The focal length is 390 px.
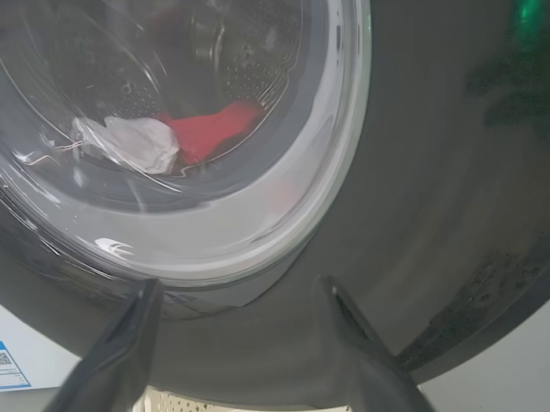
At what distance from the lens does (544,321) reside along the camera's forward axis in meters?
0.745

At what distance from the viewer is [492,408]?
0.584 meters

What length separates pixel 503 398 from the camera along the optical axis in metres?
0.600

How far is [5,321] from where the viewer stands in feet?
1.409

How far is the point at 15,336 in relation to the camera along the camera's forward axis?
44.6 cm
